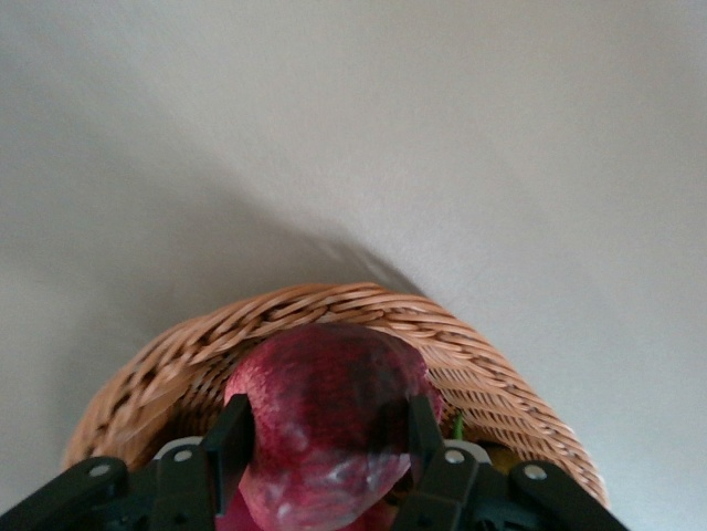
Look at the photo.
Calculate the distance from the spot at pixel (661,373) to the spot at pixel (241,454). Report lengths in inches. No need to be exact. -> A straight line from the spot at pixel (661,373) to the spot at pixel (241,454) would be 13 inches long.
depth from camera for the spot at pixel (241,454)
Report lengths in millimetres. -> The spot at pixel (241,454) appears at a camera distance of 142 millimetres.
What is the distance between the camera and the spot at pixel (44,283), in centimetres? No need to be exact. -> From where the picture was taken, the spot at pixel (44,283) is about 21 centimetres away.
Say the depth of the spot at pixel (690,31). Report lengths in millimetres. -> From the lens, the spot at pixel (690,31) is about 254 millimetres away.
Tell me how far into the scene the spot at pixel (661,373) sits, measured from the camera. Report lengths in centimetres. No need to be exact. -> The spot at pixel (661,373) appears at a camera distance of 32 centimetres.
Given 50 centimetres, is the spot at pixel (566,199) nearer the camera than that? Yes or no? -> yes
